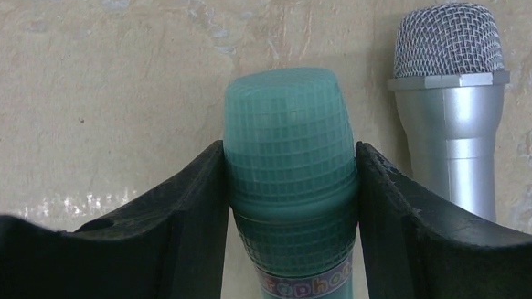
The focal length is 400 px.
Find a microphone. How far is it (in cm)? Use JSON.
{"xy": [451, 80], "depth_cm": 15.4}
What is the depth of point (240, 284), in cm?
18.9
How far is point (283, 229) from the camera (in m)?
0.112
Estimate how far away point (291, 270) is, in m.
0.116
